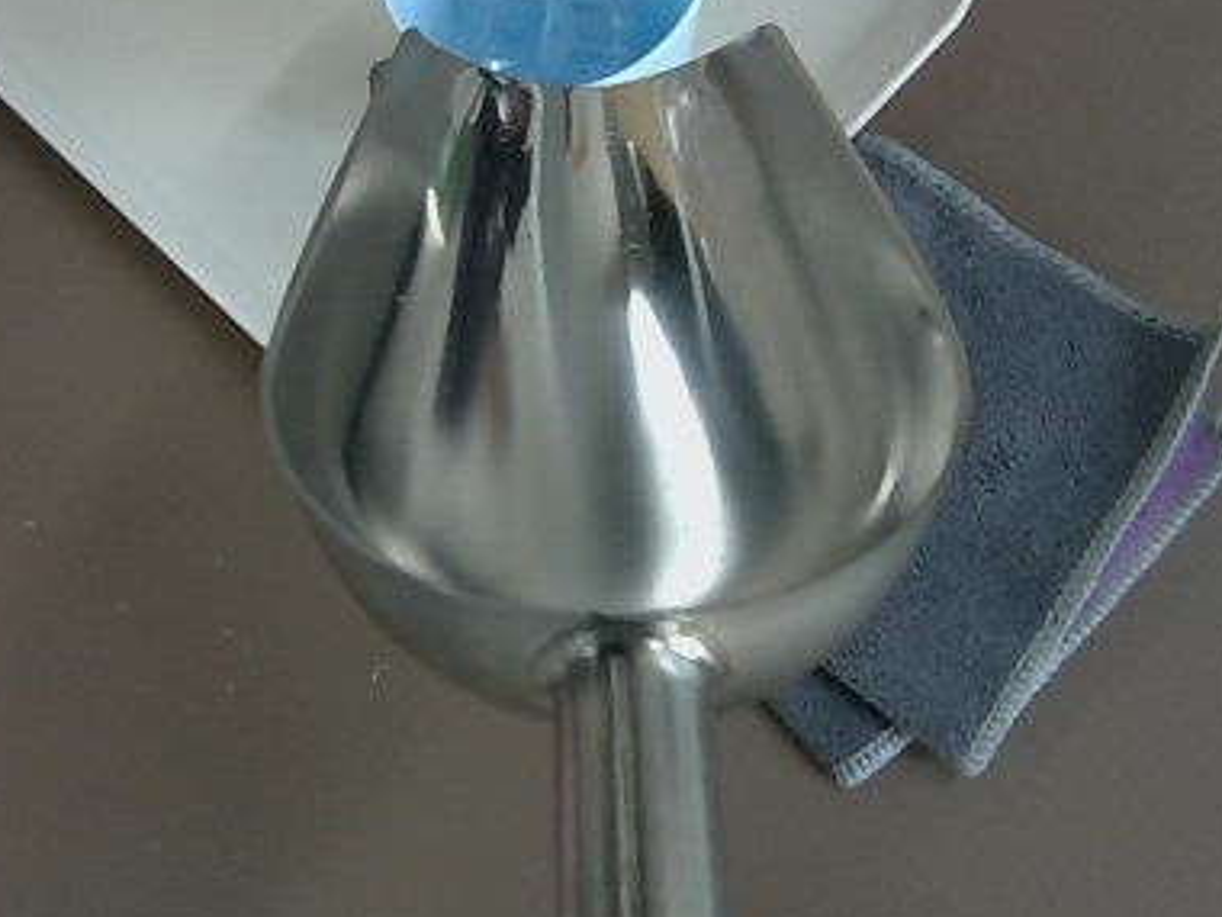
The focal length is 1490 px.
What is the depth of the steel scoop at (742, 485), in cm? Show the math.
Actual size ≈ 6.9 cm
Edge pixels: (408, 647), (967, 378)
Size in the image = √((967 - 408)² + (647 - 378)²) = 620 px
Depth = focal length · actual size / size in the image = 1490 · 6.9 / 620 = 16.6 cm
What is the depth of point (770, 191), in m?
0.17
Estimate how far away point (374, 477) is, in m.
0.16
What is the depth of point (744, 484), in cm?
15.5
